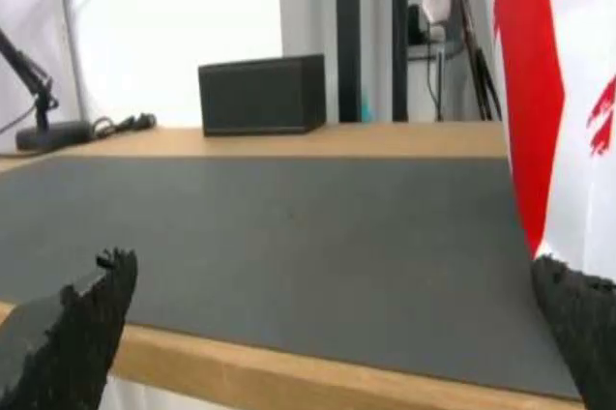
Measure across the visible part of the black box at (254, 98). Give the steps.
Real size ≈ 22.2 cm
Edge pixels: (201, 103), (324, 92)
Size in the image = √((324 − 201)² + (103 − 92)²) = 123 px
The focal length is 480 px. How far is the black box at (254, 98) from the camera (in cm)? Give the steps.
Distance = focal length × real size / size in the image = 480 × 22.2 / 123 = 86.6 cm
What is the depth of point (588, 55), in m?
0.194
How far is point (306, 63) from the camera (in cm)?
79.9
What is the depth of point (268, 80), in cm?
80.6
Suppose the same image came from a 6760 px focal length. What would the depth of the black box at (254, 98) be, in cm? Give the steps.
Distance = focal length × real size / size in the image = 6760 × 22.2 / 123 = 1220.1 cm
